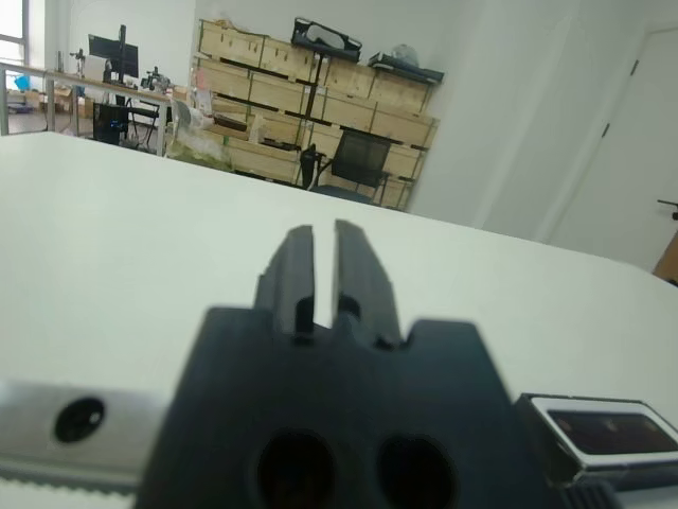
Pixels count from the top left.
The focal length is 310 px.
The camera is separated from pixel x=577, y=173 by 2.6 meters.
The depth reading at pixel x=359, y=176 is 2.3 meters.
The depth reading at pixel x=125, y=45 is 2.6 meters.
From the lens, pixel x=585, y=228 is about 2.4 meters away.
